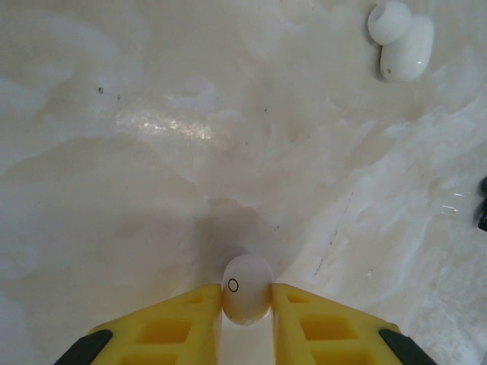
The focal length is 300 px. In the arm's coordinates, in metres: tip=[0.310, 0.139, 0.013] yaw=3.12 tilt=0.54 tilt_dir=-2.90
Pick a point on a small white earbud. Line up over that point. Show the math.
Small white earbud: pixel (245, 289)
Going straight down, the gripper lands at: (245, 298)
Error right in the image ≈ -0.002 m
Error up in the image ≈ 0.007 m
Image right, in the arm's axes = (cos(yaw), sin(yaw)) = (cos(3.12), sin(3.12)) = (-1.000, 0.022)
Image up, in the arm's axes = (-sin(yaw), cos(yaw)) = (-0.022, -1.000)
Move = error right * image right + error up * image up = -0.002 * (-1.000, 0.022) + 0.007 * (-0.022, -1.000) = (0.002, -0.007) m
Target = tip + move = (0.310, 0.139) + (0.002, -0.007) = (0.312, 0.132) m
Distance to move = sqrt(0.002^2 + (-0.007)^2) = 0.007 m
Lined up to begin with (within 0.02 m)? 0.007 < 0.02, so yes
